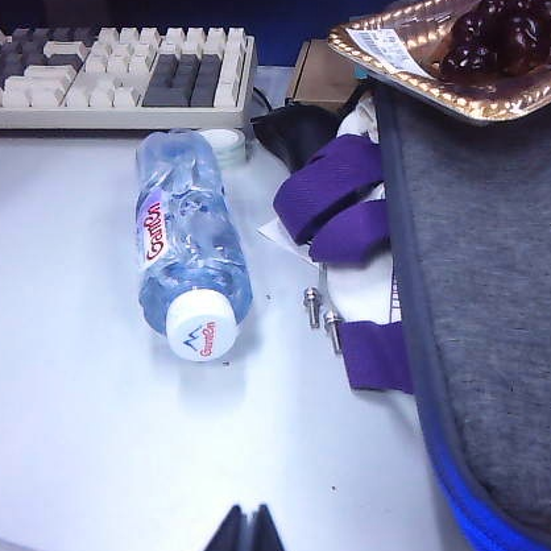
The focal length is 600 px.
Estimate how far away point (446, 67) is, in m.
0.343
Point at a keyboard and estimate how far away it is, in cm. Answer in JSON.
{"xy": [148, 78], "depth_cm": 52.0}
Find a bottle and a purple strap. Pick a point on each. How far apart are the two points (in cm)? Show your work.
Bottle: at (195, 295), depth ~ 26.6 cm
Purple strap: at (373, 347), depth ~ 28.0 cm
Offset across the image ~ 8.4 cm
Depth offset = 28.0 - 26.6 = 1.4 cm
Distance = sqrt(offset across the image**2 + depth offset**2) = sqrt(8.4**2 + 1.4**2) = 8.5 cm
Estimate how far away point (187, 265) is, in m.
0.277
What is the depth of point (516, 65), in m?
0.344
